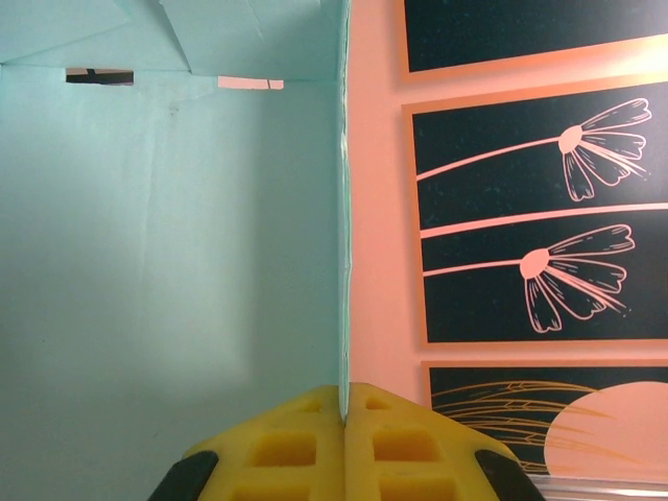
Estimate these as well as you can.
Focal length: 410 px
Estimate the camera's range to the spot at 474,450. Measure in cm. around 6.2 centimeters
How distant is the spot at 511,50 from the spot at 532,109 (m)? around 0.064 meters
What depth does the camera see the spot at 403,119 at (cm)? around 46.0 centimeters
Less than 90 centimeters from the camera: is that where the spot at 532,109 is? yes
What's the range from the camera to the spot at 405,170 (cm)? around 48.3 centimeters
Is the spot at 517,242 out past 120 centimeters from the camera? no
